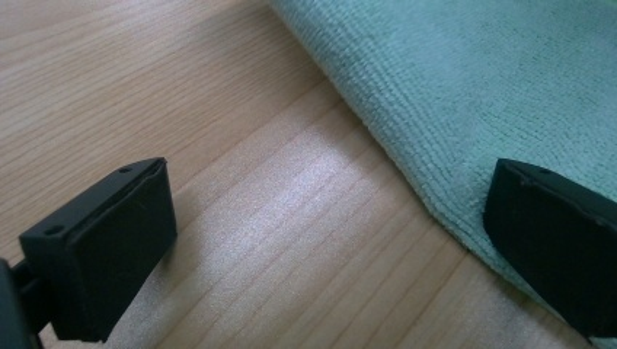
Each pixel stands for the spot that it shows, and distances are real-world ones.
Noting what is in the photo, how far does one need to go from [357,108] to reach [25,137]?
0.368 ft

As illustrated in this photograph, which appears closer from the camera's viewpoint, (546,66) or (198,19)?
(546,66)

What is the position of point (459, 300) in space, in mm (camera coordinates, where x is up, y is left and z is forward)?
(-36, -43, 90)

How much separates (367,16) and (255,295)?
9.1cm

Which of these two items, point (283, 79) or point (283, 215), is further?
point (283, 79)

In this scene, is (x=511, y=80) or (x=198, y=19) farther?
(x=198, y=19)

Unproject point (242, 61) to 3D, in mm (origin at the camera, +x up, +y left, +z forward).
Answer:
(44, 26, 122)

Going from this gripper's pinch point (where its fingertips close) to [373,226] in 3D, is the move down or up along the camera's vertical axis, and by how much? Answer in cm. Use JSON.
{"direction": "down", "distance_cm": 2.1}

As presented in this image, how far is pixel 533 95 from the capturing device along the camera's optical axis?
0.341ft

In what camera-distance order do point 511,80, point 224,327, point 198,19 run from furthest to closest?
point 198,19 > point 511,80 > point 224,327

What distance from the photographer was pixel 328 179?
0.339 feet

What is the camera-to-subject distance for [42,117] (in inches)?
4.32

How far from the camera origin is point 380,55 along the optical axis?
0.313 ft

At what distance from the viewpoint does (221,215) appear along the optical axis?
98 mm

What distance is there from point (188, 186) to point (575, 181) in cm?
11.7

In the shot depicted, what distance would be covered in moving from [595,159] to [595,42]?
0.052 metres

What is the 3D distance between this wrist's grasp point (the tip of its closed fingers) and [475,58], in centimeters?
6.4

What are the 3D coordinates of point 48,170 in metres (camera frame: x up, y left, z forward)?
(0.001, 0.085, 0.102)

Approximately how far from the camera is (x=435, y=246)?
0.096m

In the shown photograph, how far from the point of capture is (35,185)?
0.328 ft

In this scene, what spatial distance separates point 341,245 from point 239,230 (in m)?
0.031

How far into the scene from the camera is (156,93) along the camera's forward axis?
0.115 m

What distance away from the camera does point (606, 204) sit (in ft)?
0.204

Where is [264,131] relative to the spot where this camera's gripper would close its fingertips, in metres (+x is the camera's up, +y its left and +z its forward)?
(0.010, 0.020, 0.002)

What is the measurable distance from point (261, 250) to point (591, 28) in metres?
0.146

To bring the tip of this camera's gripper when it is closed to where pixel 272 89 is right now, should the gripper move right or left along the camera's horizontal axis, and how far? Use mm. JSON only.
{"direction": "left", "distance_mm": 18}

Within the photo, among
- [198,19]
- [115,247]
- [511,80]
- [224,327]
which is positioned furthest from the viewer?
[198,19]
